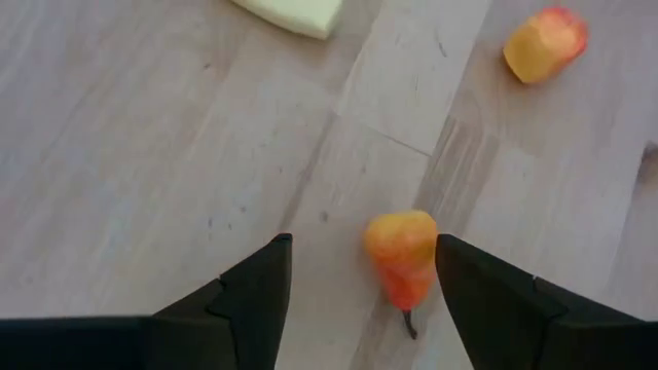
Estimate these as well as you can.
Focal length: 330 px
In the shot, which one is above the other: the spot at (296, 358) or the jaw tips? the jaw tips
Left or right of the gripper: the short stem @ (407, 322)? right
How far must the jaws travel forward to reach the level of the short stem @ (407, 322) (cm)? roughly 1.1cm
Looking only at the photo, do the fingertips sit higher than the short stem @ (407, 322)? yes
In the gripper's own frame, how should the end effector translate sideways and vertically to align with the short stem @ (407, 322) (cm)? right: 2.1cm; down: 4.1cm
